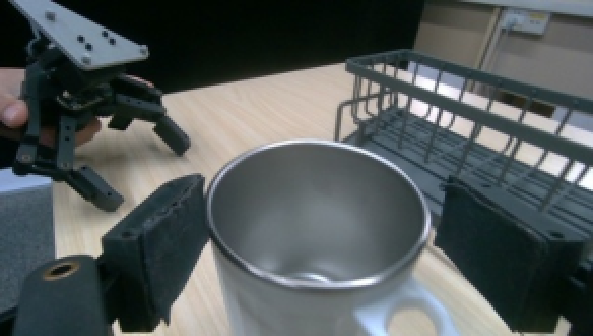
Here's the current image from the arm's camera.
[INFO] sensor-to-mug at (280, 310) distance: 0.095 m.
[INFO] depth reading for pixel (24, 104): 0.220 m.
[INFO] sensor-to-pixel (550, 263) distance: 0.064 m.
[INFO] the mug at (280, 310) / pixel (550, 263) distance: 0.070 m.
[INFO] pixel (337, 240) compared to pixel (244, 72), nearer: Pixel (337, 240).
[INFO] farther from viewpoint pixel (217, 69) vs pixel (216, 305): Pixel (217, 69).
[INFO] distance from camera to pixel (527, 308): 0.068 m.
